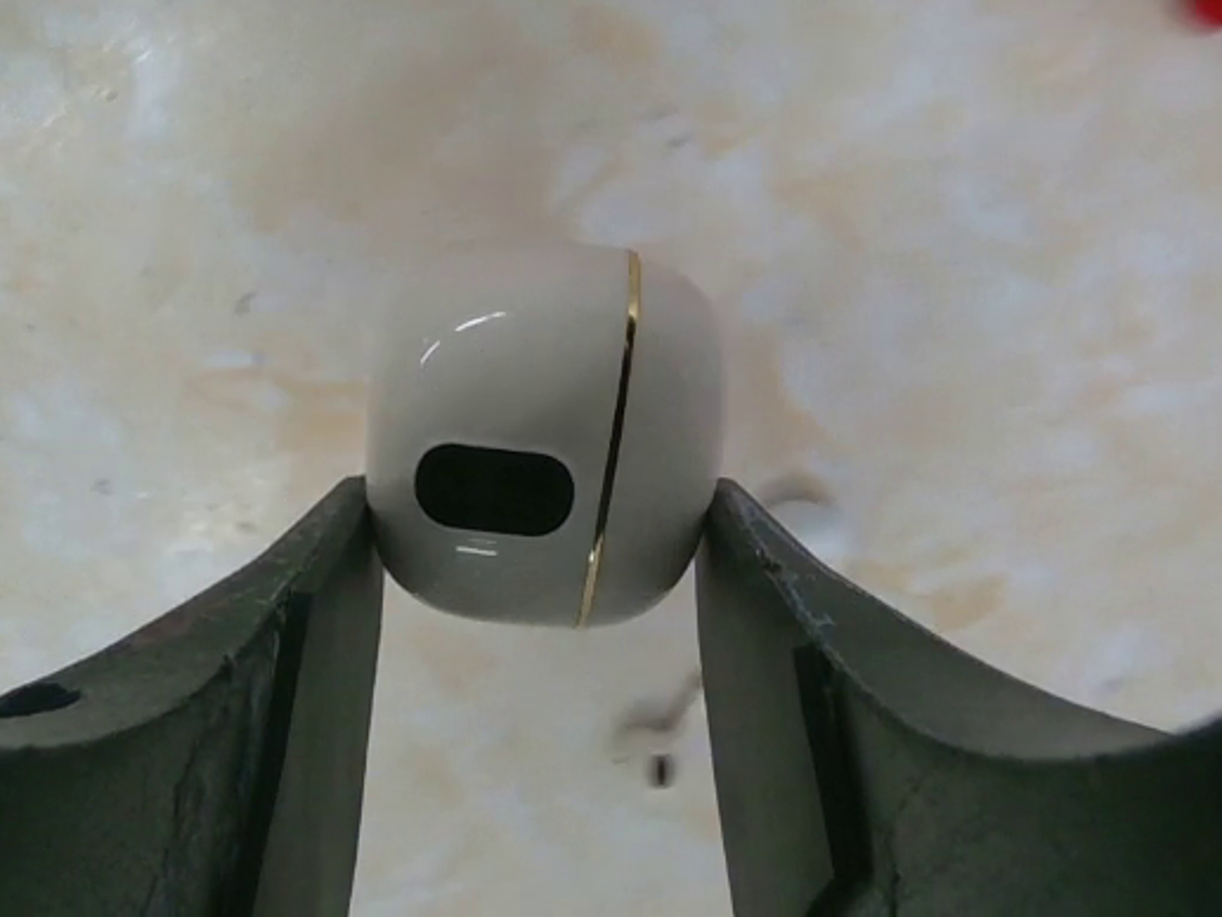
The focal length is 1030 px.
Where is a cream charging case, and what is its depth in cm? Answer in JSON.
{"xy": [516, 374], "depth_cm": 11.4}
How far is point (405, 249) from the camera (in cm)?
19.5
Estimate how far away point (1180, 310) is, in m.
0.24
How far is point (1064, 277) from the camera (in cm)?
23.0
